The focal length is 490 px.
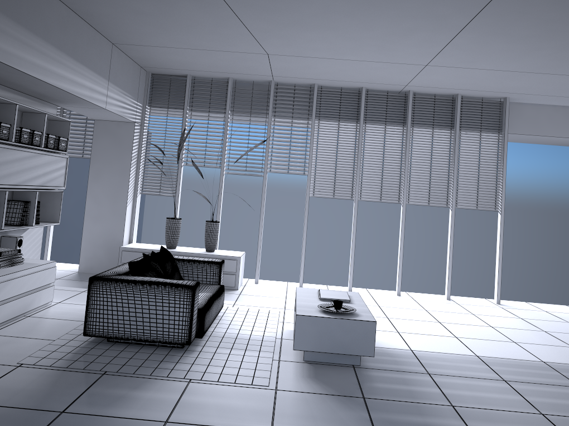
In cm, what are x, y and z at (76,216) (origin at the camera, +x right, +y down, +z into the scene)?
(-650, 9, 1544)

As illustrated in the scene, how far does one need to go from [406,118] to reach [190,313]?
4.72m

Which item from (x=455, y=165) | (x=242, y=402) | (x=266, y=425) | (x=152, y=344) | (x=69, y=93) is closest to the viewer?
(x=266, y=425)

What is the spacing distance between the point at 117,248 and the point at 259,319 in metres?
2.87

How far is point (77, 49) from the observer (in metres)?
5.05

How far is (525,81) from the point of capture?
6.23 meters

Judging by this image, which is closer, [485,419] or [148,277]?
[485,419]

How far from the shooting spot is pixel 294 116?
745 cm

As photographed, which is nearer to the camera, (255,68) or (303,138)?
(255,68)

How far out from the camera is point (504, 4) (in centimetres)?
390

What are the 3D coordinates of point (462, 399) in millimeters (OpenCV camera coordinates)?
(1256, 1310, 3643)

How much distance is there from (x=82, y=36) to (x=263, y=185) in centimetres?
326

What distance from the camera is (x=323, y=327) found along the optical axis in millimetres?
4071

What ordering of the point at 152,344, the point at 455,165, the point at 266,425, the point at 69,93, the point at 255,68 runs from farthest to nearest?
the point at 455,165 > the point at 255,68 > the point at 69,93 > the point at 152,344 > the point at 266,425

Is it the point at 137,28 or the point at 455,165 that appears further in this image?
the point at 455,165

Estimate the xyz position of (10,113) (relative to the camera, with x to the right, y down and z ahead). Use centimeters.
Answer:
(-264, -96, 467)

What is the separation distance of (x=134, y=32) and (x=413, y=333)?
14.8 ft

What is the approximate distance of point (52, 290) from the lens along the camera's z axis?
17.2 feet

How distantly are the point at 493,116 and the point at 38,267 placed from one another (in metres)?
6.42

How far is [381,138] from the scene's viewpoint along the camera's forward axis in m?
7.43

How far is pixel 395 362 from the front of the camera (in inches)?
170

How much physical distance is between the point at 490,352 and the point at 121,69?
214 inches

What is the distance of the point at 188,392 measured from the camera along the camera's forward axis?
11.1ft
